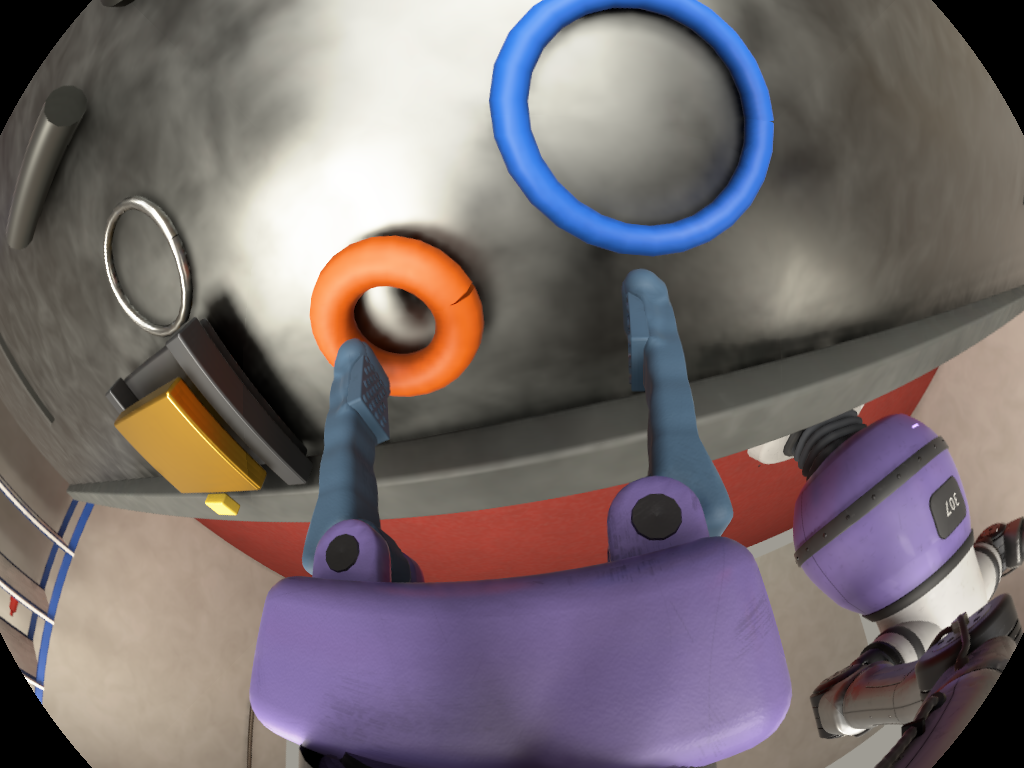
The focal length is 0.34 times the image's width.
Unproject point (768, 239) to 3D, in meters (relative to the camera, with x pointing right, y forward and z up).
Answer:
(0.135, 0.134, 0.076)

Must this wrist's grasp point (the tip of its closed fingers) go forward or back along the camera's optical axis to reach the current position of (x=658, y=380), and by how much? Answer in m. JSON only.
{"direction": "back", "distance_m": 0.052}

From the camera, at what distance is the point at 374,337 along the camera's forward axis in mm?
166

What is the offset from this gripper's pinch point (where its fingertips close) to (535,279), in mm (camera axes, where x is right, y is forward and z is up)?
(17, 17, 26)

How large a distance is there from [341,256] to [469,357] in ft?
0.237

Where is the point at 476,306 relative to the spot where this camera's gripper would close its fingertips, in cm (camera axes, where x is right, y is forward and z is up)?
(-0.8, 0.8, 1.1)

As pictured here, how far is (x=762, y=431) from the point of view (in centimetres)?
18.2

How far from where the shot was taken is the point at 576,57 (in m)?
0.086

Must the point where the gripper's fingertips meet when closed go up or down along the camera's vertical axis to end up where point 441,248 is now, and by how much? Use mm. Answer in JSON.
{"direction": "up", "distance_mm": 37}

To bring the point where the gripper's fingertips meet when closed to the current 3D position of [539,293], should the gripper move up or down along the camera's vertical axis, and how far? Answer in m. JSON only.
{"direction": "up", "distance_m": 0.021}

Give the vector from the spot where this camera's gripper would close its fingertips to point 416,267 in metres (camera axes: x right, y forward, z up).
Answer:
(-0.030, -0.011, 0.023)

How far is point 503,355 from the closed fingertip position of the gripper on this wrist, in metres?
0.045

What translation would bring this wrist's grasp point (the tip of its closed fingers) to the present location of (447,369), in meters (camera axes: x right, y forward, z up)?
(-0.023, 0.022, -0.015)

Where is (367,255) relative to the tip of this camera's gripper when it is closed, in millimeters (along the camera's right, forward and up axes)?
(-49, -15, 29)

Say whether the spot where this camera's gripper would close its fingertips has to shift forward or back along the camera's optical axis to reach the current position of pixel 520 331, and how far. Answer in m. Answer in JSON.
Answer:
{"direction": "forward", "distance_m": 0.035}

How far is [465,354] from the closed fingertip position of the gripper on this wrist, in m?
0.024

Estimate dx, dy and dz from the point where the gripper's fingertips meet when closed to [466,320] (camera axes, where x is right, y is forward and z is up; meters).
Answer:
(-0.012, 0.006, 0.005)

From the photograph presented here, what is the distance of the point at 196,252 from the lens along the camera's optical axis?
0.392ft

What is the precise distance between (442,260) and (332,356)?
0.070 m

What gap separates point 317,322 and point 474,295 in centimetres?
7.2
